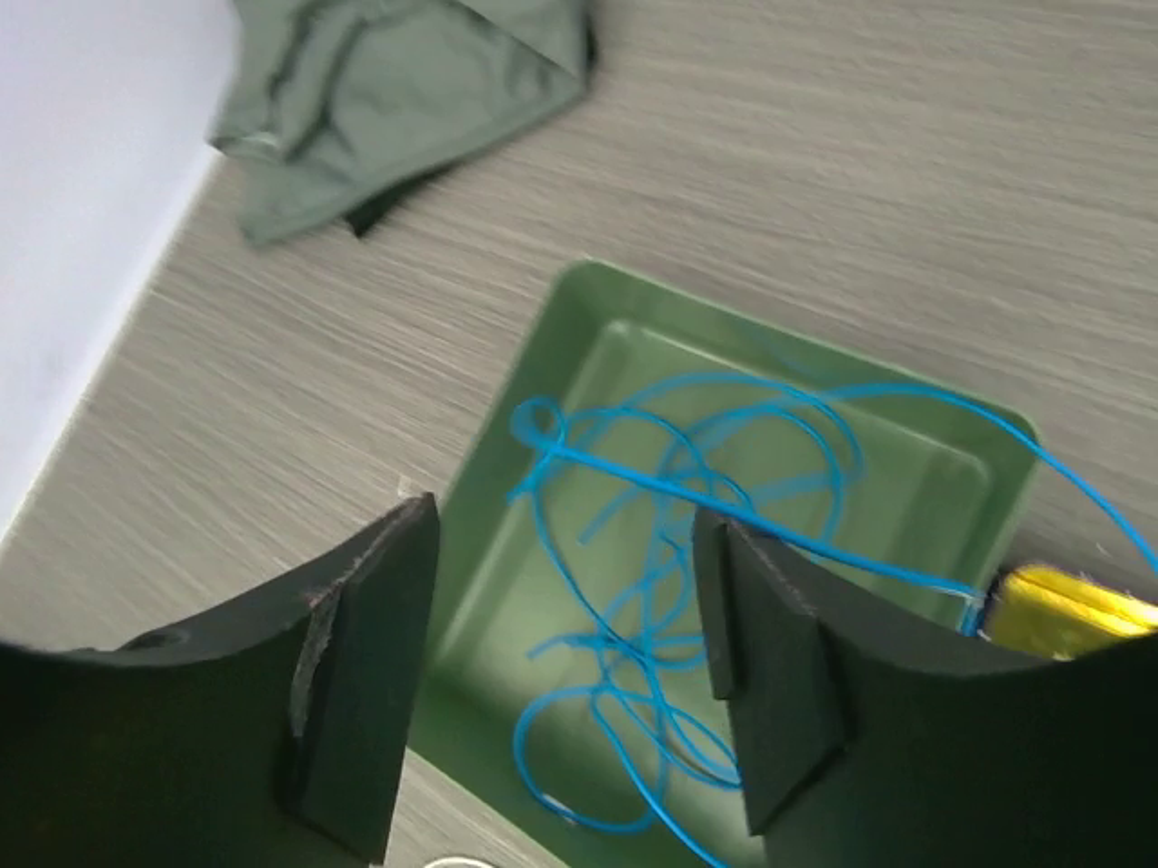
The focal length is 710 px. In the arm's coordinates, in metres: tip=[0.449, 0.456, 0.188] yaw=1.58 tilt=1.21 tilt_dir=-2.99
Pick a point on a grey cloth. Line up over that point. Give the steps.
Grey cloth: at (359, 94)
Spot straight below the gripper: (701, 589)
Offset right in the image: about -0.170 m
Offset up in the image: about 0.266 m
Image right, in the arm's axes = (cos(yaw), sin(yaw)) = (cos(1.58), sin(1.58)) = (-0.009, 1.000)
Image up, in the arm's axes = (-sin(yaw), cos(yaw)) = (-1.000, -0.009)
Move = offset right * image right + offset up * image up = -0.170 * (-0.009, 1.000) + 0.266 * (-1.000, -0.009) = (-0.264, -0.172) m
Goal = tip + move = (0.449, 0.456) + (-0.264, -0.172) = (0.185, 0.284) m
Length of the move = sqrt((-0.264)^2 + (-0.172)^2) = 0.315 m
Lined up already (within 0.02 m)? 0.315 >= 0.02, so no
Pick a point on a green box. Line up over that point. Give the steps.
Green box: at (938, 496)
Spot straight below the gripper: (701, 589)
Offset right in the image: about 0.093 m
Offset up in the image: about 0.032 m
Image right, in the arm's axes = (cos(yaw), sin(yaw)) = (cos(1.58), sin(1.58)) = (-0.009, 1.000)
Image up, in the arm's axes = (-sin(yaw), cos(yaw)) = (-1.000, -0.009)
Move = offset right * image right + offset up * image up = 0.093 * (-0.009, 1.000) + 0.032 * (-1.000, -0.009) = (-0.033, 0.093) m
Goal = tip + move = (0.449, 0.456) + (-0.033, 0.093) = (0.416, 0.549) m
Length of the move = sqrt((-0.033)^2 + 0.093^2) = 0.099 m
Lined up already (within 0.02 m)? 0.099 >= 0.02, so no
